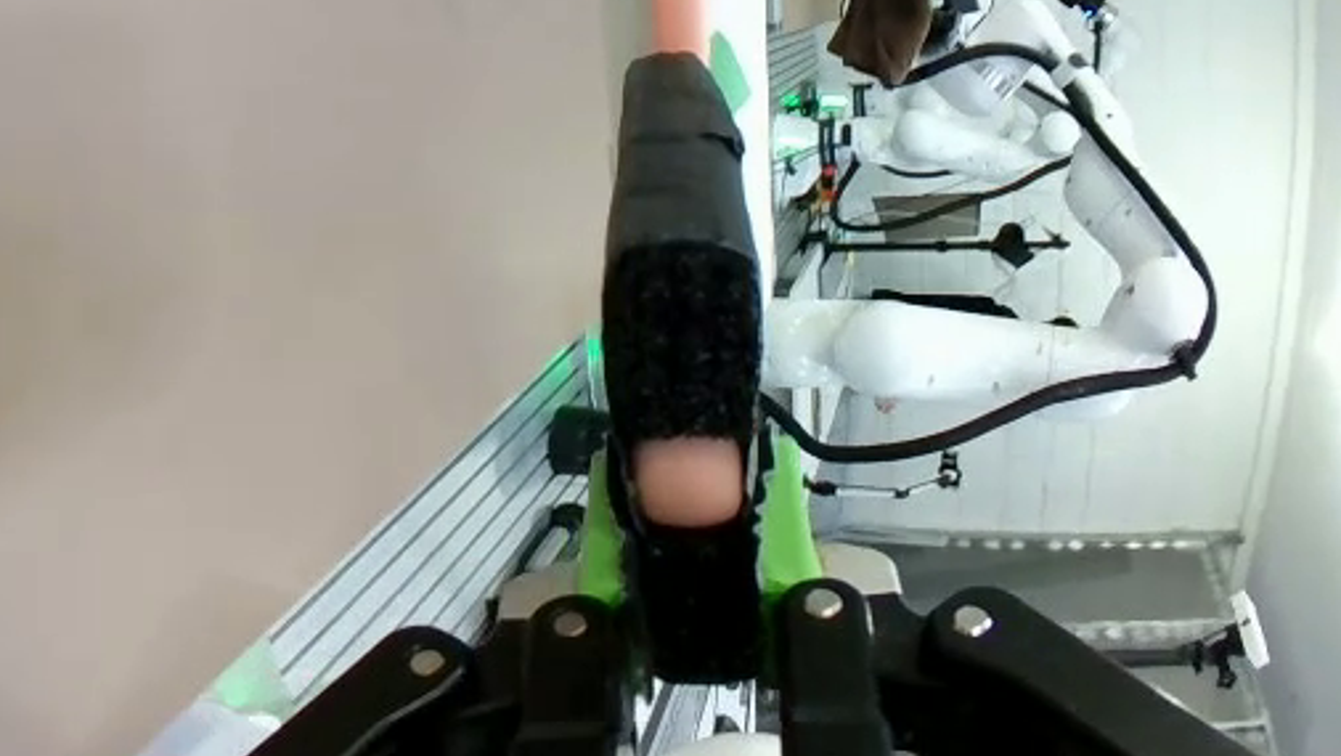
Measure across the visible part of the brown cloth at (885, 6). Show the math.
Physical span ≈ 8.3 cm
Edges: (850, 0), (931, 16)
Span in pixels = sqrt((931 - 850)^2 + (16 - 0)^2) = 83 px
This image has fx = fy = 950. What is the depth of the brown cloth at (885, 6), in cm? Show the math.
Depth = focal length * physical span / span in pixels = 950 * 8.3 / 83 = 95.0 cm
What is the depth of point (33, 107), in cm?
26.8
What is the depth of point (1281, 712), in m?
3.05
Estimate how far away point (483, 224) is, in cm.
59.2
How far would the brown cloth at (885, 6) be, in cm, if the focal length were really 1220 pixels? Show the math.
Depth = focal length * physical span / span in pixels = 1220 * 8.3 / 83 = 122.0 cm
